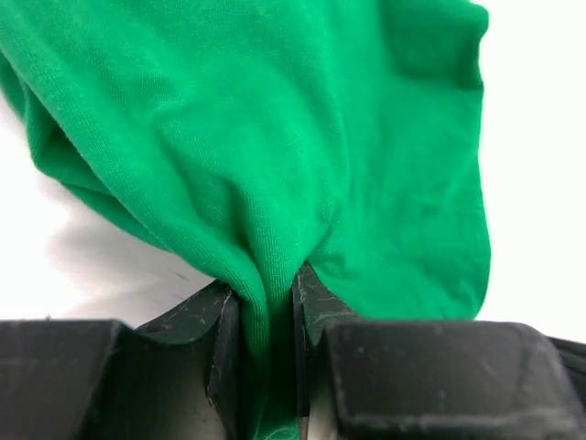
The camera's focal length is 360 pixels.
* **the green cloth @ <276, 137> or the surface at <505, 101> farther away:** the surface at <505, 101>
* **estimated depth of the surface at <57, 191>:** 151 millimetres
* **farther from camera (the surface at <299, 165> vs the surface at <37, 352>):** the surface at <299, 165>
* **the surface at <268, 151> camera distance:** 145 millimetres
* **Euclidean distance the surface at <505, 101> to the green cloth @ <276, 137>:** 208 millimetres
